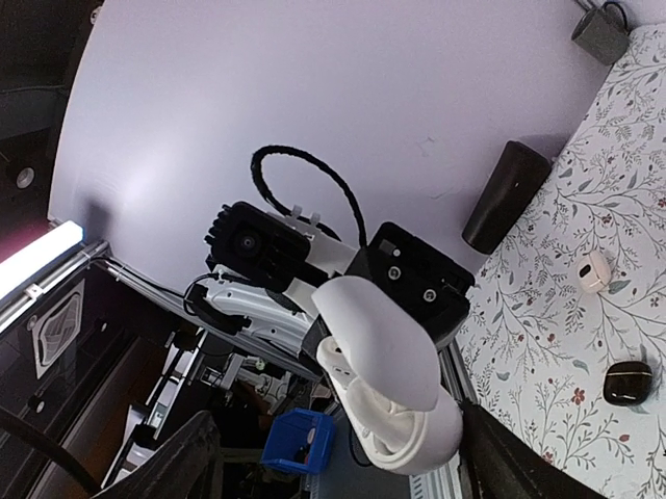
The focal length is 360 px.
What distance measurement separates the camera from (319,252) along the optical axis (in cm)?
20.8

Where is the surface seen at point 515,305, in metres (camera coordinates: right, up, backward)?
(0.278, -0.088, -0.491)

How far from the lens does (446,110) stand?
593 mm

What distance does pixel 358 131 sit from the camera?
620 millimetres

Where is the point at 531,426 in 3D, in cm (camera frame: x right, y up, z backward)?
(23.6, -21.5, -34.4)

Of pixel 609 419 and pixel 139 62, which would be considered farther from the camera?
pixel 139 62

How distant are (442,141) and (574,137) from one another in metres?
0.251

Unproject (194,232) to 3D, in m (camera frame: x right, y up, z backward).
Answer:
(-0.299, 0.033, -0.718)

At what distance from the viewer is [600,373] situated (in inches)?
11.53

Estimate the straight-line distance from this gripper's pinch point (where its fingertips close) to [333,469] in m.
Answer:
0.772

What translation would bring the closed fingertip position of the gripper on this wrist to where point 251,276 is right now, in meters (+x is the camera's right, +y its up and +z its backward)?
(-0.046, 0.037, -0.095)

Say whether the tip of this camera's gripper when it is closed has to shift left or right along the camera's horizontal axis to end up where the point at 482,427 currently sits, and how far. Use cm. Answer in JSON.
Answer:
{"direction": "right", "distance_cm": 3.7}

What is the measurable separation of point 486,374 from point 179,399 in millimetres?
767

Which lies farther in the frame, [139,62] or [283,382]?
[283,382]

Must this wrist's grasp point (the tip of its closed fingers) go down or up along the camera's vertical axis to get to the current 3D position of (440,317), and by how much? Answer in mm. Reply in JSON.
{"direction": "up", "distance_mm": 18}

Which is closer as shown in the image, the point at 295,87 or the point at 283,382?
the point at 295,87

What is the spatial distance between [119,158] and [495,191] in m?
0.762

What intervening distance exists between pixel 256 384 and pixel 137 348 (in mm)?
4334

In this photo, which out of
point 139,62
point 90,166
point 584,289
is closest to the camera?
point 584,289

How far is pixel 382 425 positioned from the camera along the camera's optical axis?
80mm

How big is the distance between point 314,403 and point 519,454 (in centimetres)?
106.7

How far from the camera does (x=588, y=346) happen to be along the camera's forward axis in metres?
0.327

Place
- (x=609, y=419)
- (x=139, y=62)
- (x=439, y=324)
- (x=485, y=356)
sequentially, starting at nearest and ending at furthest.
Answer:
1. (x=439, y=324)
2. (x=609, y=419)
3. (x=485, y=356)
4. (x=139, y=62)

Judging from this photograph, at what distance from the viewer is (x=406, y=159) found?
635mm

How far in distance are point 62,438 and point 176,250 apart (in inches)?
180.78

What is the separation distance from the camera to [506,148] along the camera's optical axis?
0.571 metres

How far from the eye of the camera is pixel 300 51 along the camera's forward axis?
22.14 inches
